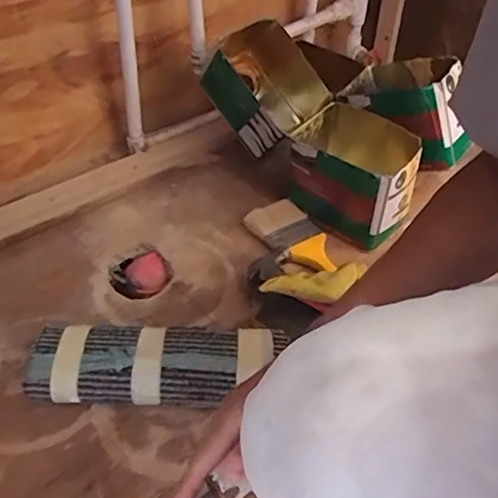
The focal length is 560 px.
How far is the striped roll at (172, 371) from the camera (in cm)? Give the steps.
Edge pixels: (32, 346), (281, 352)
Actual size ≈ 25.8 cm
Size in the image = √((281 - 32)² + (352 - 346)²) = 249 px
Depth = focal length · actual size / size in the image = 560 · 25.8 / 249 = 58.0 cm
